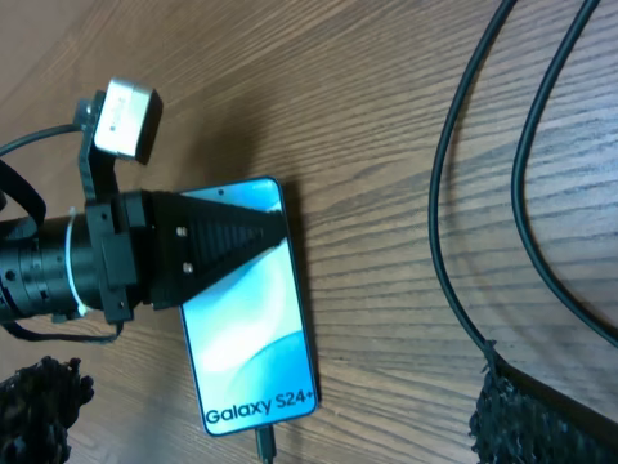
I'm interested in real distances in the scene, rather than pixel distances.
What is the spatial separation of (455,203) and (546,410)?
15.1 cm

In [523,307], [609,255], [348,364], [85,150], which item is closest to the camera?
[609,255]

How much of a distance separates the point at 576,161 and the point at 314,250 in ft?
0.492

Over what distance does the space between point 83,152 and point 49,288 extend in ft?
0.251

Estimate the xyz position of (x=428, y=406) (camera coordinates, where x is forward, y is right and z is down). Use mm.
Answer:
(231, 64, 95)

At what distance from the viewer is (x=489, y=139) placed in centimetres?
20.5

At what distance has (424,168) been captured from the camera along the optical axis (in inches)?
8.92

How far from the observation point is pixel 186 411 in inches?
15.13

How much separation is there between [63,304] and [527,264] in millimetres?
240

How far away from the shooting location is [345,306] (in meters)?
0.263

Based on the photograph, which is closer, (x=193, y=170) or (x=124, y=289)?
(x=124, y=289)

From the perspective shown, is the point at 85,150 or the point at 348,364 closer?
the point at 85,150

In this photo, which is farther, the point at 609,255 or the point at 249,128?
the point at 249,128

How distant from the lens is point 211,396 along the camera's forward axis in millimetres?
271

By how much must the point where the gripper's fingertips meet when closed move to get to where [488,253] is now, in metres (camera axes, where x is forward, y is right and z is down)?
(0.114, 0.093, -0.024)

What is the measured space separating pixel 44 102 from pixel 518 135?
64.7 cm

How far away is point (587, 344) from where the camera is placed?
18.5cm

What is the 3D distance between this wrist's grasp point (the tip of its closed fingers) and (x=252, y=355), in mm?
184

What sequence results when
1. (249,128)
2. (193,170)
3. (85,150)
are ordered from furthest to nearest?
(193,170) > (249,128) > (85,150)

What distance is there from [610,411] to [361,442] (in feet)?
0.441

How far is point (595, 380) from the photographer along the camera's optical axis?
0.184m

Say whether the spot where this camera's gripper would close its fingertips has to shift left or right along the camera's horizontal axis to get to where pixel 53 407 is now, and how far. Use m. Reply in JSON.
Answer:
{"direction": "left", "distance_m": 0.045}

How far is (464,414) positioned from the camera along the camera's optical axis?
0.720ft

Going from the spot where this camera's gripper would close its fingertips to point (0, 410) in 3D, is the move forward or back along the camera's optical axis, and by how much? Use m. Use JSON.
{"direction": "back", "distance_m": 0.030}

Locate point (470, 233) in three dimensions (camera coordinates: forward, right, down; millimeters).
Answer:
(213, 80, 1)

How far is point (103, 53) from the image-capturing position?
1.515ft

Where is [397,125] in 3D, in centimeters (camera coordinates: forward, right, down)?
(23.5, 4.9, -5.9)
